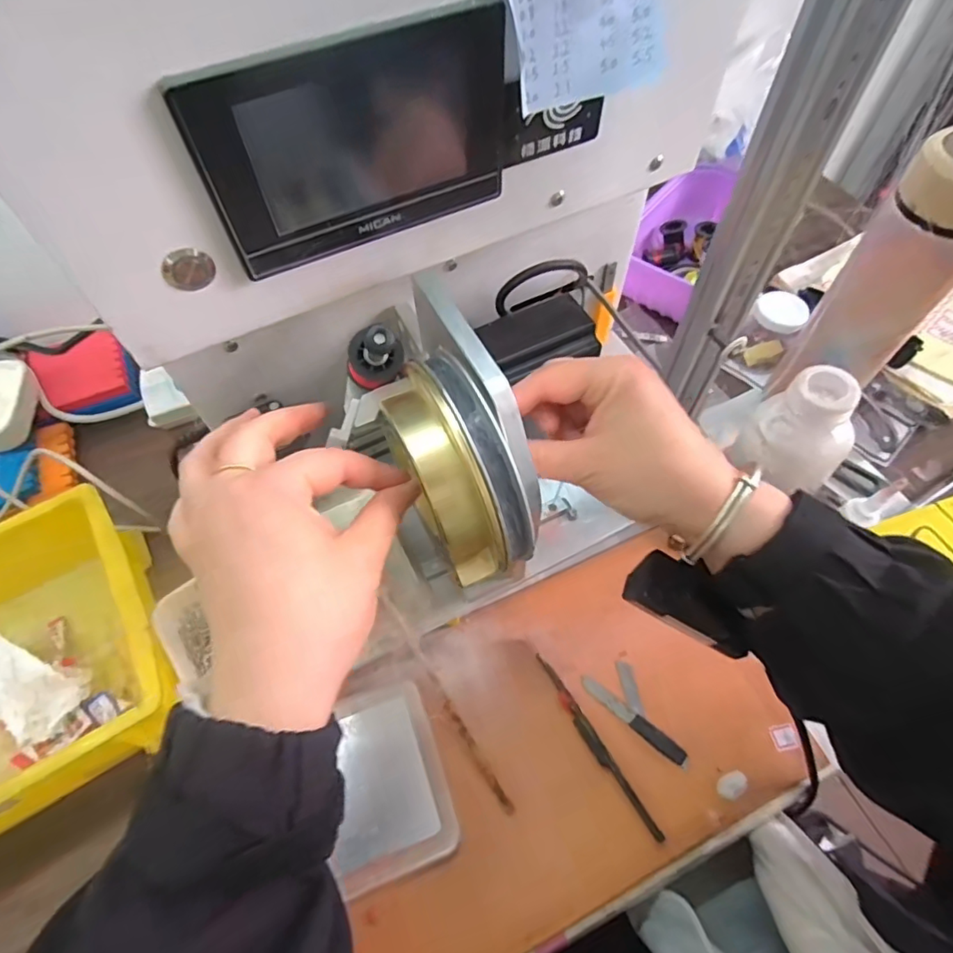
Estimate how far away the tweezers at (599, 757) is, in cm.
35.8
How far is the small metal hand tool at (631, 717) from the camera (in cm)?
37.2
